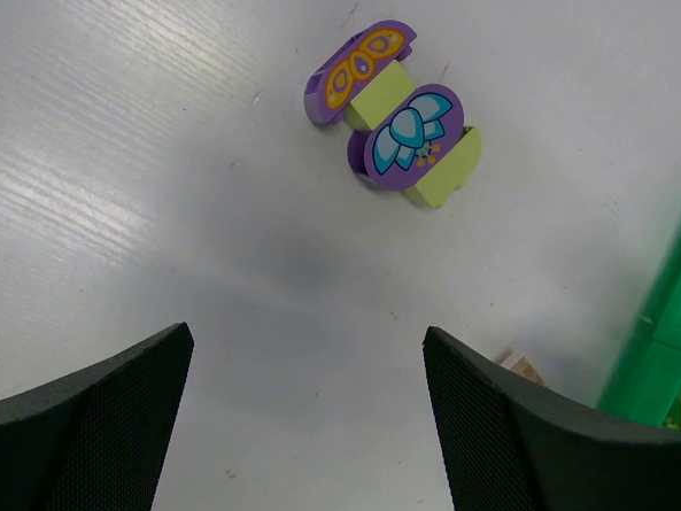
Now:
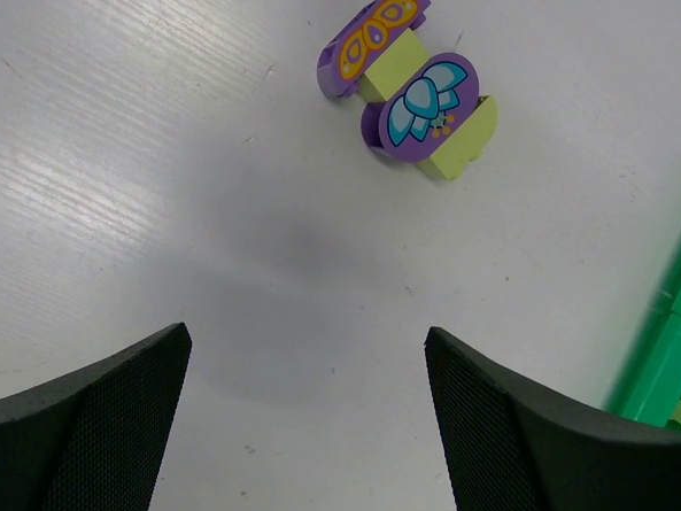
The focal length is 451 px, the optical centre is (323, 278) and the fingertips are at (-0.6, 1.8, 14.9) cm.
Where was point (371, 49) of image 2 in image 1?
[358, 80]
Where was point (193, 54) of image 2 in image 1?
[180, 79]
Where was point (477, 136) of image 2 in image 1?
[461, 165]
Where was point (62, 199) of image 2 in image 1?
[43, 220]
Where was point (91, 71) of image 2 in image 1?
[76, 94]
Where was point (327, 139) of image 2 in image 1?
[314, 165]
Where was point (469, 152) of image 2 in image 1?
[453, 181]
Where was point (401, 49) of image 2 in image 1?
[387, 80]
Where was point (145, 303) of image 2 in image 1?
[125, 327]
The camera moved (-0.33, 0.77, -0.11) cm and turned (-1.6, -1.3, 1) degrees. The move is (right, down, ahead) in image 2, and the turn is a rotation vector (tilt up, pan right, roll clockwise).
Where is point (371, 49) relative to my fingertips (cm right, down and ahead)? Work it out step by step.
Same point in image 1: (358, 80)
Lens distortion: small
Corrected for the turn = (358, 80) rotated by (1.6, 1.3, -1) degrees = (365, 64)
Shift in y = 64 - 49 = 15 px
Pixels from centre = 64 - 278 = -214 px
Depth = (focal length * move down - pixels from centre * move ahead) / shift = (451 * 0.77 - (-214) * (-0.11)) / 15 = (347.27 - 23.54) / 15 = 323.73 / 15 = 21.6 cm
Right of the camera = (x - centre x) * depth / focal length = (371 - 323) * 21.6 / 451 = 2.3 cm
Down from the camera = (y - centre y) * depth / focal length = (49 - 278) * 21.6 / 451 = -11.0 cm
From the fingertips = (right, down, depth) - fingertips = (2.3, -11.0, 21.6) - (-0.6, 1.8, 14.9) = (2.9, -12.8, 6.7) cm
Between the fingers? no
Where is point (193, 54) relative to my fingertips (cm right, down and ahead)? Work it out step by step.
Same point in image 1: (180, 79)
Lens distortion: small
Corrected for the turn = (180, 79) rotated by (1.6, 1.3, -1) degrees = (186, 68)
Shift in y = 68 - 54 = 14 px
Pixels from centre = 68 - 278 = -210 px
Depth = (focal length * move down - pixels from centre * move ahead) / shift = (451 * 0.77 - (-210) * (-0.11)) / 14 = (347.27 - 23.1) / 14 = 324.17 / 14 = 23.2 cm
Right of the camera = (x - centre x) * depth / focal length = (193 - 323) * 23.2 / 451 = -6.7 cm
Down from the camera = (y - centre y) * depth / focal length = (54 - 278) * 23.2 / 451 = -11.5 cm
From the fingertips = (right, down, depth) - fingertips = (-6.7, -11.5, 23.2) - (-0.6, 1.8, 14.9) = (-6.1, -13.3, 8.3) cm
Between the fingers? no
